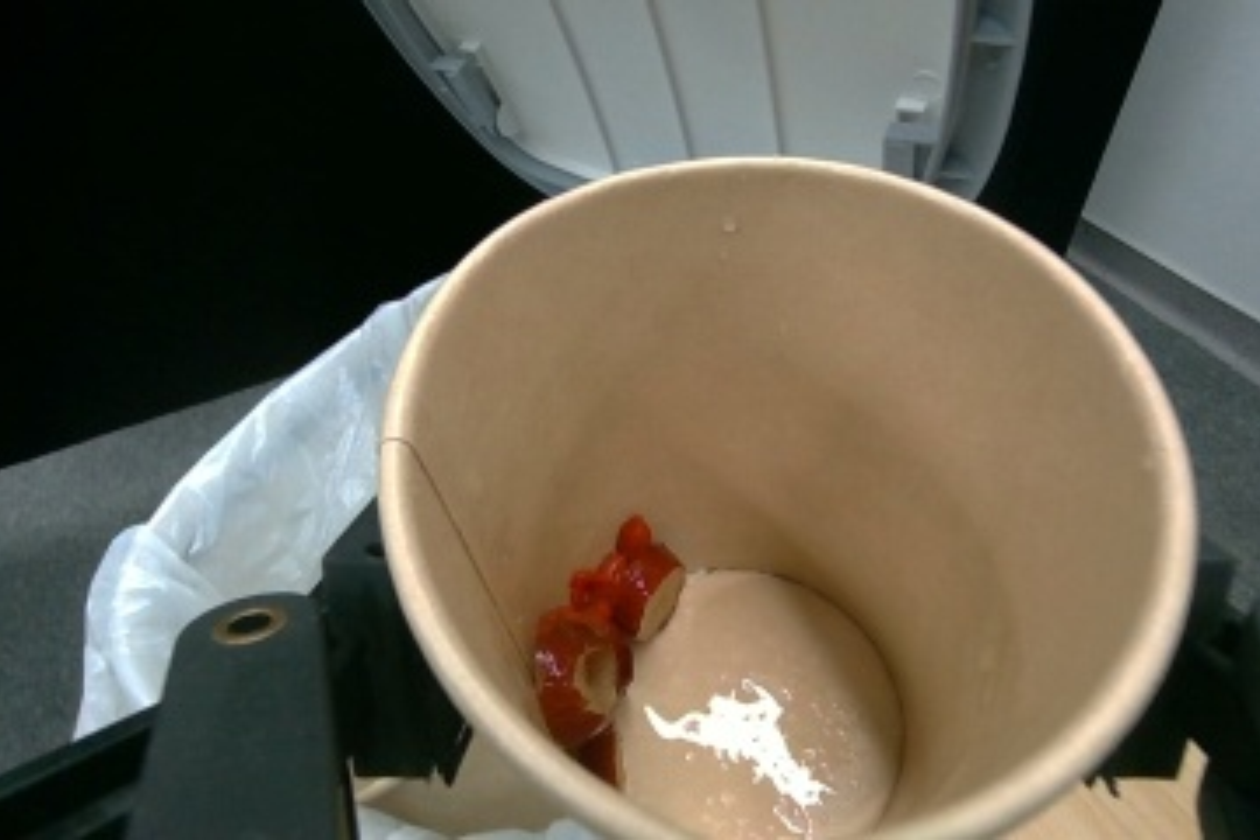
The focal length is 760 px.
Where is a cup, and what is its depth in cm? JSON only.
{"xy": [911, 404], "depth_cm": 11.0}
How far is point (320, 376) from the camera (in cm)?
25.4
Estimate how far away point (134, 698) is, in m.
0.171
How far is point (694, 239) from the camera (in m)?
0.105
